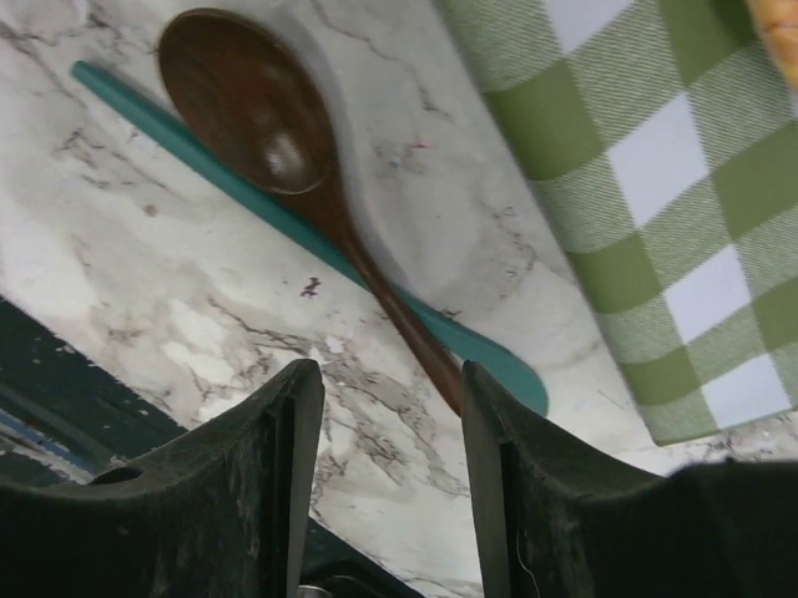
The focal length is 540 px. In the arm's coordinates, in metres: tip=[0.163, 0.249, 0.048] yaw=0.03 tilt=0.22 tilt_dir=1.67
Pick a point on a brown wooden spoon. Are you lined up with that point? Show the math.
Brown wooden spoon: pixel (251, 106)
Going straight down, the gripper lands at: (393, 301)
Error right in the picture ≈ -0.030 m
Error up in the picture ≈ 0.066 m
Picture right, in the arm's axes = (cos(yaw), sin(yaw)) = (cos(0.03), sin(0.03)) = (1.000, 0.030)
Picture up, in the arm's axes = (-sin(yaw), cos(yaw)) = (-0.030, 1.000)
Move = error right × picture right + error up × picture up = -0.030 × (1.000, 0.030) + 0.066 × (-0.030, 1.000) = (-0.032, 0.065) m
New position = tip + move = (0.163, 0.249) + (-0.032, 0.065) = (0.131, 0.314) m
Length of the move = √((-0.032)² + 0.065²) = 0.072 m
Lined up (within 0.02 m)? 0.072 ≥ 0.02, so no
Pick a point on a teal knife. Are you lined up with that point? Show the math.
Teal knife: pixel (213, 168)
Going straight down, the gripper lands at: (393, 301)
Error right in the picture ≈ -0.047 m
Error up in the picture ≈ 0.046 m
Picture right, in the arm's axes = (cos(yaw), sin(yaw)) = (cos(0.03), sin(0.03)) = (1.000, 0.030)
Picture up, in the arm's axes = (-sin(yaw), cos(yaw)) = (-0.030, 1.000)
Move = error right × picture right + error up × picture up = -0.047 × (1.000, 0.030) + 0.046 × (-0.030, 1.000) = (-0.048, 0.045) m
New position = tip + move = (0.163, 0.249) + (-0.048, 0.045) = (0.115, 0.294) m
Length of the move = √((-0.048)² + 0.045²) = 0.066 m
Lined up (within 0.02 m)? 0.066 ≥ 0.02, so no
